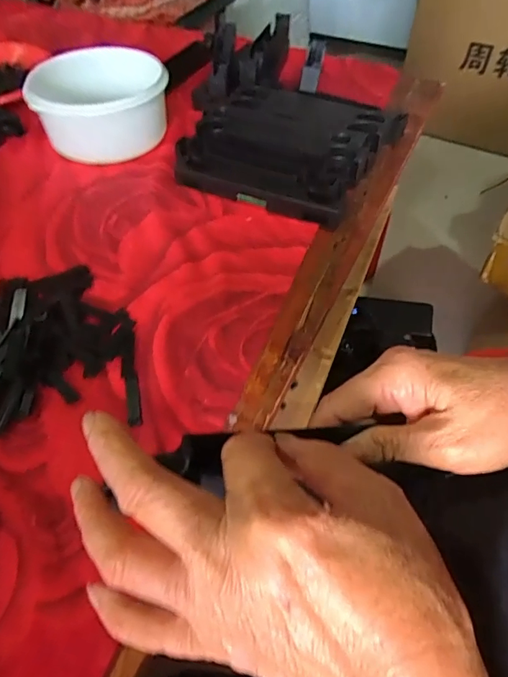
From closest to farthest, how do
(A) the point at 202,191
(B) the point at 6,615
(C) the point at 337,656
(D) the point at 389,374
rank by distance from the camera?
(C) the point at 337,656, (D) the point at 389,374, (B) the point at 6,615, (A) the point at 202,191

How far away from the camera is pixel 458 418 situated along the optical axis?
0.728 ft

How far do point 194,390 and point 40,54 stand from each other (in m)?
0.673

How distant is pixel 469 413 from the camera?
0.221 meters

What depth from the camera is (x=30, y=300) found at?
0.410m

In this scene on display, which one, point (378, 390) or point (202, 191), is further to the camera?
point (202, 191)

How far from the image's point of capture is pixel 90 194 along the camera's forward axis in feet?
1.722

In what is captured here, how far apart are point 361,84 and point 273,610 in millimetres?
715

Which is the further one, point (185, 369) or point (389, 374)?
point (185, 369)

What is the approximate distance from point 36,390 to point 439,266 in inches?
41.42

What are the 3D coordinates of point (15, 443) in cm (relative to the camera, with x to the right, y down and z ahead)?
(-17.4, 7.7, 33.8)

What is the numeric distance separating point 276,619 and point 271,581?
1.2 cm

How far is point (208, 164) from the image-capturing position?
0.526m

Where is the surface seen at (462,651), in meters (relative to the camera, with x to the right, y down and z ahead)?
(0.067, 0.100, 0.148)

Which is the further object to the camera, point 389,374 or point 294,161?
point 294,161

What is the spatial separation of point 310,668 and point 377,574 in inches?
1.52

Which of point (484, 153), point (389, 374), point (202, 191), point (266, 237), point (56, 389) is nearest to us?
point (389, 374)

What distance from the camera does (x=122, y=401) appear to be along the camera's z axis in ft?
1.188

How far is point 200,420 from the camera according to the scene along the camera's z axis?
34.9 cm

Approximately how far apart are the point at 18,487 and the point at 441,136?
5.037 ft

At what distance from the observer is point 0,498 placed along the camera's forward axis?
31.4 cm

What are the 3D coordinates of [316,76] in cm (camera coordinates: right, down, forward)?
(8.0, -33.6, 59.3)

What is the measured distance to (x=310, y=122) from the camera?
537 millimetres
